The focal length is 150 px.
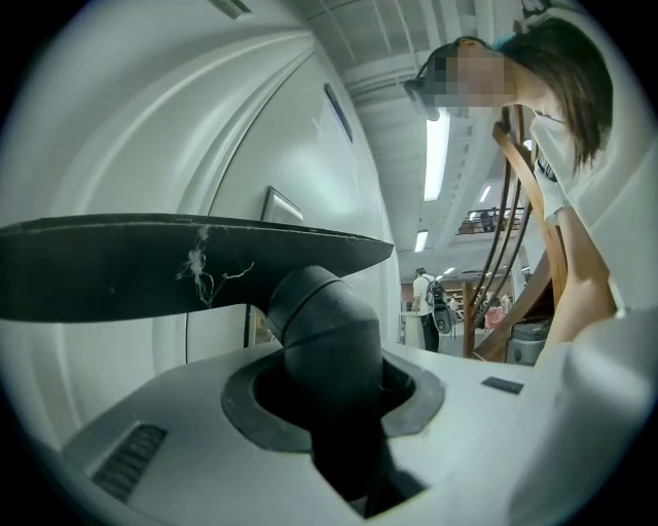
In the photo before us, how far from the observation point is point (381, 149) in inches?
57.03

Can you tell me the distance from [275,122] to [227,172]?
0.479 ft

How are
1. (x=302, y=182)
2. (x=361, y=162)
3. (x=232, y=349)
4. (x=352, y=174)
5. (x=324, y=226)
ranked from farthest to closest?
(x=361, y=162), (x=352, y=174), (x=324, y=226), (x=302, y=182), (x=232, y=349)

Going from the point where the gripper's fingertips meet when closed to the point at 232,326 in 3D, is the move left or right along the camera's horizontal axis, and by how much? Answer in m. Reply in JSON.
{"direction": "left", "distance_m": 0.104}

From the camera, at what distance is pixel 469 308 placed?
2016 mm

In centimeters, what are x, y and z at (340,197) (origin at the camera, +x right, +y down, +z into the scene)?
(3.4, -18.7, 43.4)

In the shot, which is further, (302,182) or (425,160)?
(425,160)

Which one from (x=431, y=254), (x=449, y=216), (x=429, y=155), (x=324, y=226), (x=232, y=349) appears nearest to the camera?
(x=232, y=349)

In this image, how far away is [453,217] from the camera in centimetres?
227.2

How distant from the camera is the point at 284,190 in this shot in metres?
0.217

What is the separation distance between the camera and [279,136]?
20.6 cm

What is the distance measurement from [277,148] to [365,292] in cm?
54.2

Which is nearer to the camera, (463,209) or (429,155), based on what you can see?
(429,155)

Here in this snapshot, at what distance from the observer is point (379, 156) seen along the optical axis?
1550 mm

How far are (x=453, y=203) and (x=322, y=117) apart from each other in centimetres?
276.8

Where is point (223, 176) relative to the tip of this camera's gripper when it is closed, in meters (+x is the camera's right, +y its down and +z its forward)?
(-0.118, -0.143, 0.022)

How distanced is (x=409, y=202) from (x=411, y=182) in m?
0.497

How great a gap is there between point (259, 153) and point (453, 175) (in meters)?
2.482

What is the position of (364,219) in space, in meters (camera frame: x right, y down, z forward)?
(0.157, -0.190, 0.672)

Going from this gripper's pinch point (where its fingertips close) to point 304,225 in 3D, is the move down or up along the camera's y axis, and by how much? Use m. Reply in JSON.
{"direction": "up", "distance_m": 0.116}

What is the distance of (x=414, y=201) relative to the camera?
2281 millimetres

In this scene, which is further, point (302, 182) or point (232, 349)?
point (302, 182)

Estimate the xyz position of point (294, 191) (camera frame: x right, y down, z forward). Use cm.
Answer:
(-5.7, -11.6, 24.1)

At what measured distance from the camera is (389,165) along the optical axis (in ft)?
5.462

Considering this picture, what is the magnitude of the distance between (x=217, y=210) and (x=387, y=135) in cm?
181.1

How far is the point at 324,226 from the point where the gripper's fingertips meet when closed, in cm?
25.3

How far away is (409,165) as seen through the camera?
5.270ft
